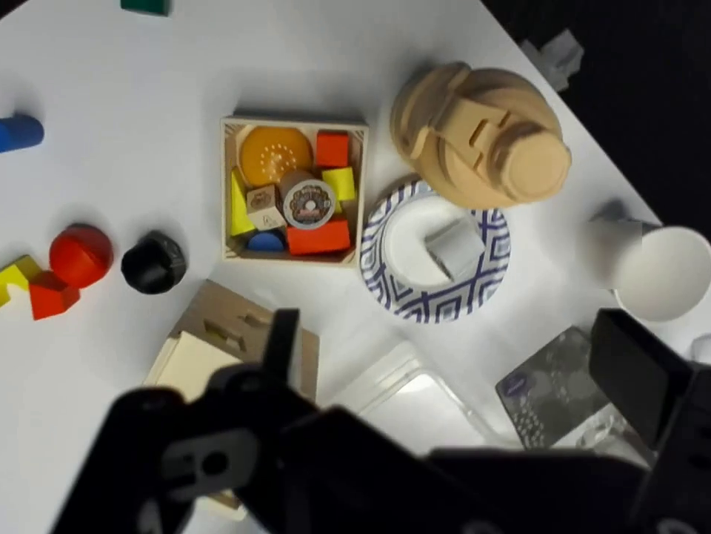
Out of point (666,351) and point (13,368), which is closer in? Point (666,351)
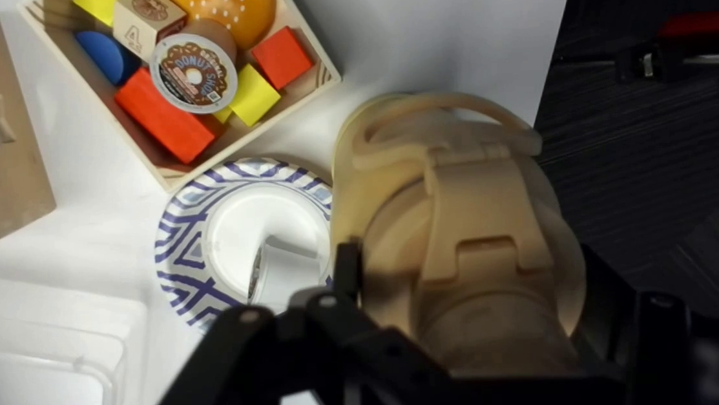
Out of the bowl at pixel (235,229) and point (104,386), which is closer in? Point (104,386)
